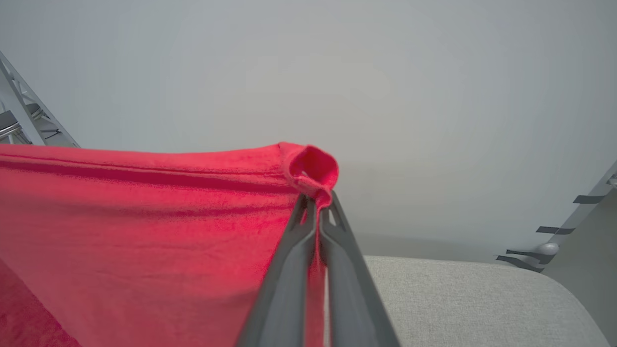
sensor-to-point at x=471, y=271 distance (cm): 37.4
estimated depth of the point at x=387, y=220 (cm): 52.2
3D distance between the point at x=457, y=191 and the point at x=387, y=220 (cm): 14.6
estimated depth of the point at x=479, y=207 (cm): 47.1
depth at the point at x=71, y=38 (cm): 41.0
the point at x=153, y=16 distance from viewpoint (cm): 35.6
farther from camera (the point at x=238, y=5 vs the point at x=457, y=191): point at x=457, y=191
